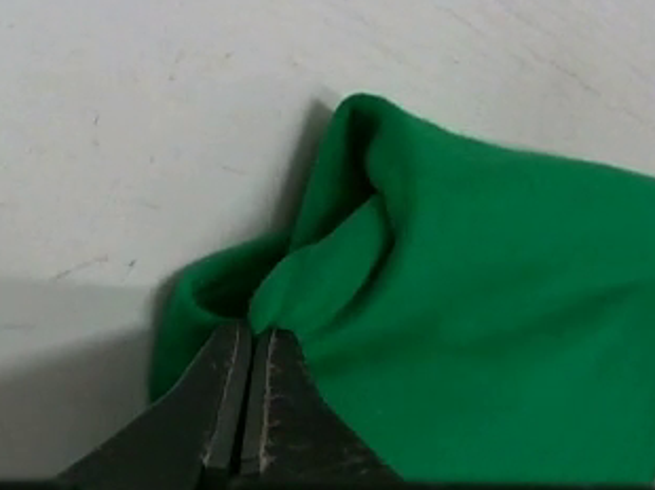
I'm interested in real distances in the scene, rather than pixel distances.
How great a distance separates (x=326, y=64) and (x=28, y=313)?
0.258 ft

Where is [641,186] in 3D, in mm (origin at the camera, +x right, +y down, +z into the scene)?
(102, -19, 276)

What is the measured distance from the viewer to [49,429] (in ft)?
0.448

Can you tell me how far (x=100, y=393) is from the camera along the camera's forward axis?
143 millimetres

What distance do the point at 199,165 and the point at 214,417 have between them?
0.206 ft

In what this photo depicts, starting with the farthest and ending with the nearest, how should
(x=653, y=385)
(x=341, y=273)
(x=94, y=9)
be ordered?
(x=653, y=385), (x=341, y=273), (x=94, y=9)

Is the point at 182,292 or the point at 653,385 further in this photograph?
the point at 653,385

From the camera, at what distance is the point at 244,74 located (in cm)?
15.3

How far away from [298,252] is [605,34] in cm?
15.7

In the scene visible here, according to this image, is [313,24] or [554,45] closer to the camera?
[313,24]

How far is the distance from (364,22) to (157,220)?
65 mm

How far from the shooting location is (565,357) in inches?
10.56

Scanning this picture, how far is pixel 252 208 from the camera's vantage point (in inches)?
6.40

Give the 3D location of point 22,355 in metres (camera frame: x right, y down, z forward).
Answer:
(-0.049, 0.018, 0.129)

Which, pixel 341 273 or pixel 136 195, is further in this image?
pixel 341 273

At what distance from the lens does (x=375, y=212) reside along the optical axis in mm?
178

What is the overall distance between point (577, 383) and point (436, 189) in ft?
0.402

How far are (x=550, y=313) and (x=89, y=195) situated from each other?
16.7 centimetres

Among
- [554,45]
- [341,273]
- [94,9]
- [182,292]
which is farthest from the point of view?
[554,45]

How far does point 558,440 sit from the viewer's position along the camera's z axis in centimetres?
27.5

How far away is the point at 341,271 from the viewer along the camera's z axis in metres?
0.173

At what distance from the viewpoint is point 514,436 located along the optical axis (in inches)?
9.87

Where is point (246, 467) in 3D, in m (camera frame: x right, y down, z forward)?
(-0.008, 0.023, 0.084)
